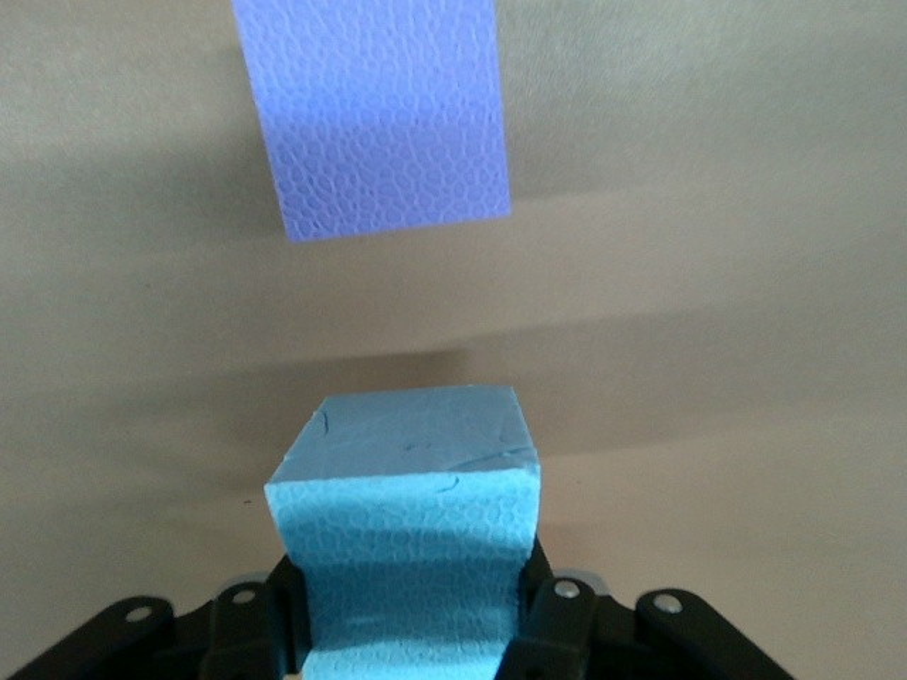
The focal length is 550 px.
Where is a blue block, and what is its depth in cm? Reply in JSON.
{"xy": [407, 536], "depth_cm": 13.2}
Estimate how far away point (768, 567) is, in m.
0.277
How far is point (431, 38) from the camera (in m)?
0.122
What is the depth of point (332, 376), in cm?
22.8
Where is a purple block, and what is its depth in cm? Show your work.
Location: (376, 112)
Opposite edges: (259, 121), (502, 102)
Size in the image = sqrt((502 - 259)^2 + (121 - 102)^2) = 244 px
True size ≈ 5.8 cm
Distance from the camera = focal length * true size / size in the image = 550 * 5.8 / 244 = 13.1 cm
